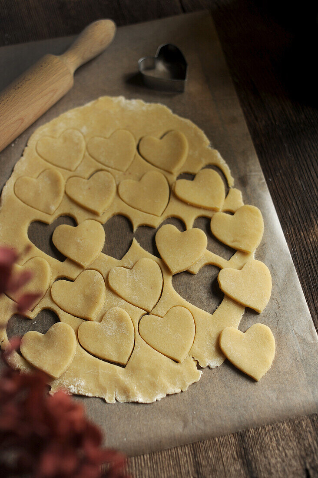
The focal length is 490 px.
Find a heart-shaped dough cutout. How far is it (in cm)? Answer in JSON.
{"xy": [249, 349], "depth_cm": 48.3}
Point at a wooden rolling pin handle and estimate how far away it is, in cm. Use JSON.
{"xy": [89, 43], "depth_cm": 61.9}
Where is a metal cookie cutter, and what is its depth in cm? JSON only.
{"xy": [164, 68], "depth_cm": 64.1}
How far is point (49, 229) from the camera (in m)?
0.545
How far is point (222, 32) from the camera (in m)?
0.671
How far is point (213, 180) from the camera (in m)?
0.557
